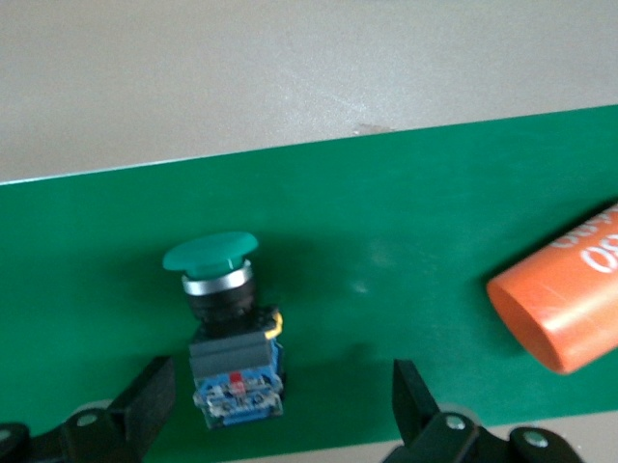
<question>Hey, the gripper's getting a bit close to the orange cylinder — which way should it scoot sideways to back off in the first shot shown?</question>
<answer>Left</answer>
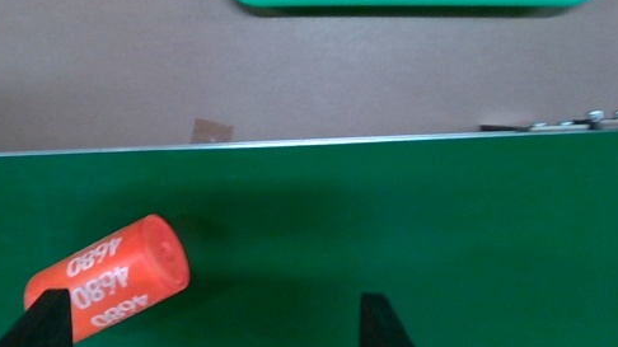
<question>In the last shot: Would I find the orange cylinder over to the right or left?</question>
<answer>Left</answer>
